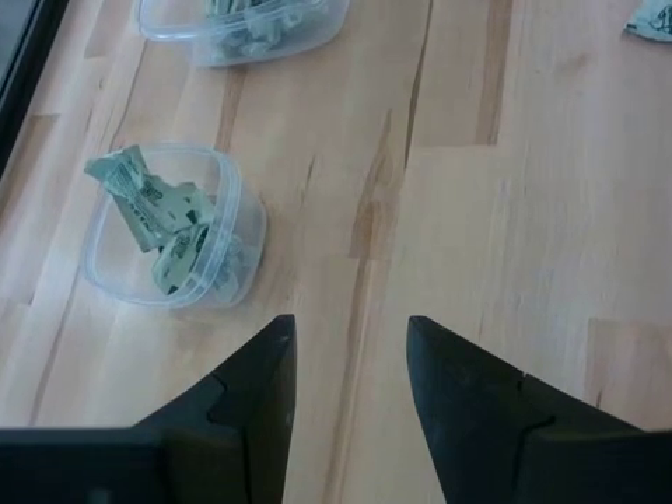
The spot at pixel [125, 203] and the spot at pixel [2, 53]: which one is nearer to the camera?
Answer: spot at pixel [125, 203]
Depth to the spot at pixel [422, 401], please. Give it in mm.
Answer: 96
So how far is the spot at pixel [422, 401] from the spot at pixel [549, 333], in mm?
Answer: 121
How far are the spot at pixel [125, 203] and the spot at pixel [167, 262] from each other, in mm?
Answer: 40
